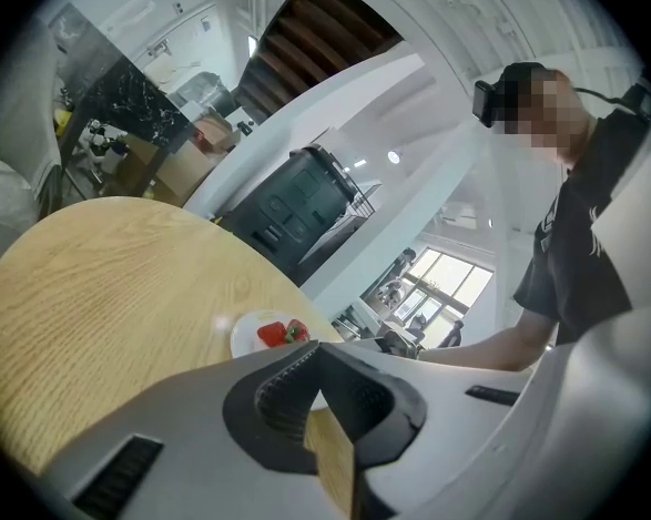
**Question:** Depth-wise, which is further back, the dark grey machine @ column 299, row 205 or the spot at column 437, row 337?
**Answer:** The spot at column 437, row 337

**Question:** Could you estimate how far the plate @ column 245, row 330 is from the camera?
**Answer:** 16.9 cm

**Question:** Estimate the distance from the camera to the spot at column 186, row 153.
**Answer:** 60.7 cm

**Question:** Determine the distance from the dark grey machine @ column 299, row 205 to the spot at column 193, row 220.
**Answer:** 80.1 cm

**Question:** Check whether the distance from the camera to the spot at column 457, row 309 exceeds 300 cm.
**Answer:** Yes

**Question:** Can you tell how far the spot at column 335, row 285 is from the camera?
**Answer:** 86.1 cm

